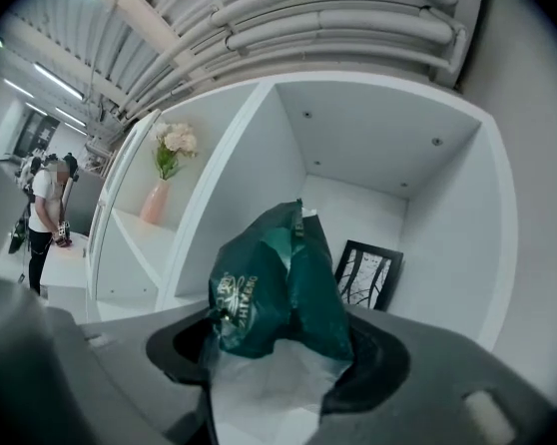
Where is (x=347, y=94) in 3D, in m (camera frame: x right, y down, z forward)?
(0.087, -0.160, 0.145)

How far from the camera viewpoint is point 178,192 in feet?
1.364

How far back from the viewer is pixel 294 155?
0.937 ft

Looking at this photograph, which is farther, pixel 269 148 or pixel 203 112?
pixel 203 112

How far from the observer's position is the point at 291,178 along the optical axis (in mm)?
307

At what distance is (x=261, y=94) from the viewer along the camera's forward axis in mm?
166

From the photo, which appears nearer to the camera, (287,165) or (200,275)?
(200,275)

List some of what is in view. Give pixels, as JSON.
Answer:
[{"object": "person", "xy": [46, 215]}, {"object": "crumpled pack", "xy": [278, 289]}]

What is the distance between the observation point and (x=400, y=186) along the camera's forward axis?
258mm

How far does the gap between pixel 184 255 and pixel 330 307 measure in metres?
0.142

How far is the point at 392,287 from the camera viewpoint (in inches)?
8.29

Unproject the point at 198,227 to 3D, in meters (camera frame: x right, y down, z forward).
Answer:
(-0.081, 0.006, 0.142)

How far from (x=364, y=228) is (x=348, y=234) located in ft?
0.126

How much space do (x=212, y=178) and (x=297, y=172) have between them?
0.219 meters

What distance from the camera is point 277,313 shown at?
0.065 m

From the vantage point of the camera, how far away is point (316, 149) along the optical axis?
0.275m

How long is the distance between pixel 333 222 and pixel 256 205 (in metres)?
0.198
